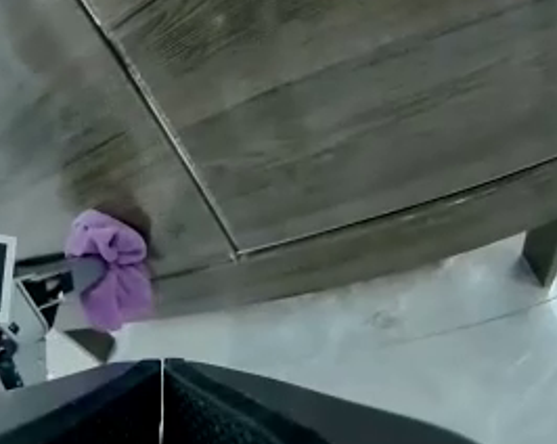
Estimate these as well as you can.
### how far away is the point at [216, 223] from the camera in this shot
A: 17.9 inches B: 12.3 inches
B: 12.3 inches

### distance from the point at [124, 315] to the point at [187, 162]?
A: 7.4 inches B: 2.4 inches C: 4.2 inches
A: 7.4 inches

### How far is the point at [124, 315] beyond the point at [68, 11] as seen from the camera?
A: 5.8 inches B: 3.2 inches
A: 5.8 inches

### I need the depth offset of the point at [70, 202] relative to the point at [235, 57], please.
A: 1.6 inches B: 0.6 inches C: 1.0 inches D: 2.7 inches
D: 2.7 inches

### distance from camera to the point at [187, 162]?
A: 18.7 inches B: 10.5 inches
B: 10.5 inches

